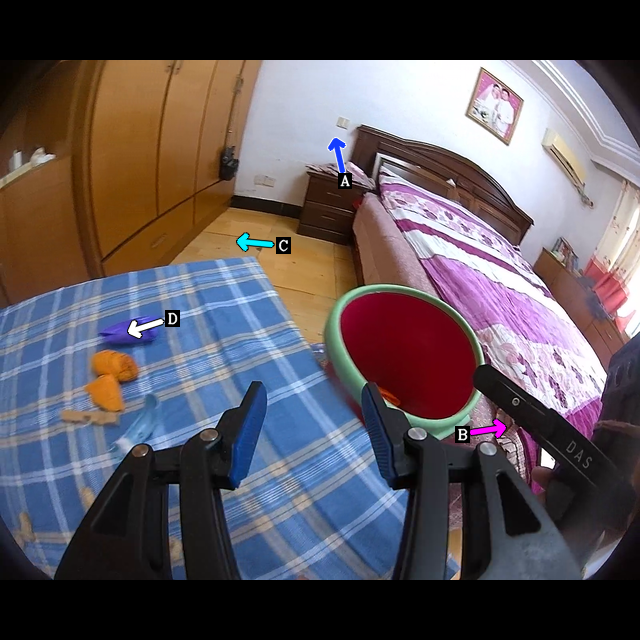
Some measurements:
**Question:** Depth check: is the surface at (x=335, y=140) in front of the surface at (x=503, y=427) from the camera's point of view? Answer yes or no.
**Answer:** no

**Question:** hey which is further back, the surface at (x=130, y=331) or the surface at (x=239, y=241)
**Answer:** the surface at (x=239, y=241)

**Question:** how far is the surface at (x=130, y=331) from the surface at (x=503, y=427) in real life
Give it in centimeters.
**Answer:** 63.9cm

